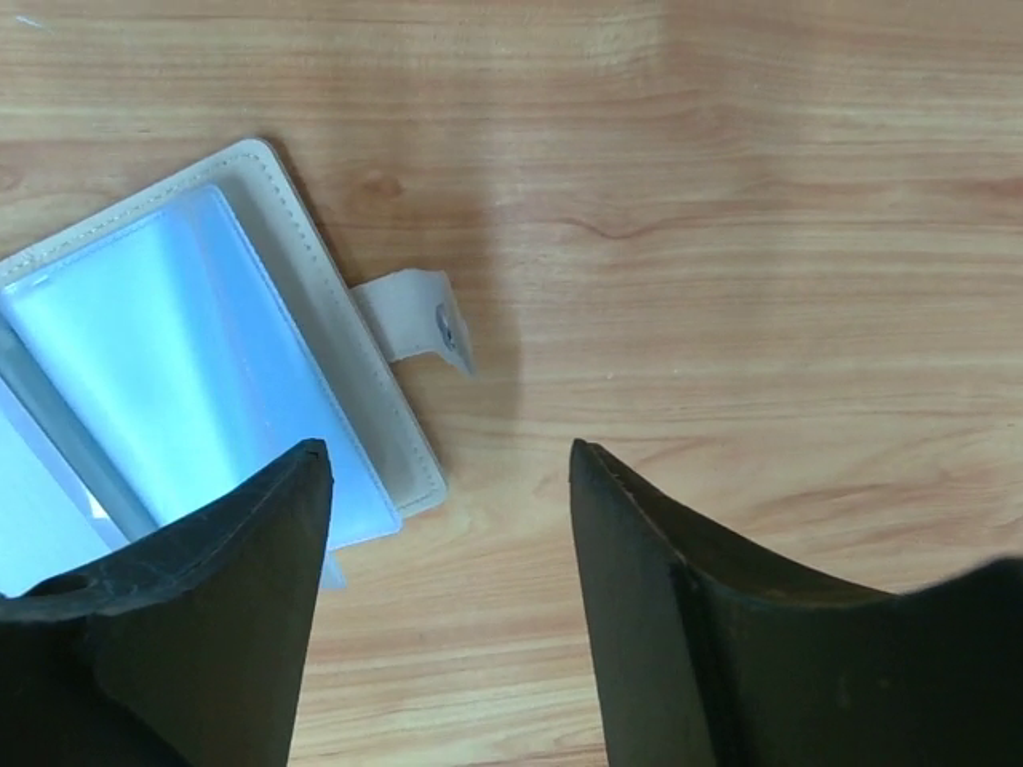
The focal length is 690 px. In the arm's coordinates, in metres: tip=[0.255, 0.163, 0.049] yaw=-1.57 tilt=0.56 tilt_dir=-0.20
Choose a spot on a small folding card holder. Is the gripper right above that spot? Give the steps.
Small folding card holder: pixel (11, 427)
Spot straight below the gripper: (412, 401)
Offset right in the image ≈ -0.102 m
Offset up in the image ≈ 0.000 m
Image right, in the arm's axes = (cos(yaw), sin(yaw)) = (cos(-1.57), sin(-1.57)) = (0.001, -1.000)
Image up, in the arm's axes = (-sin(yaw), cos(yaw)) = (1.000, 0.001)
Move = offset right × image right + offset up × image up = -0.102 × (0.001, -1.000) + 0.000 × (1.000, 0.001) = (0.000, 0.102) m
New position = tip + move = (0.255, 0.163) + (0.000, 0.102) = (0.255, 0.265) m
Distance to move = √(0.000² + 0.102²) = 0.102 m
Lined up (within 0.02 m)? 0.102 ≥ 0.02, so no
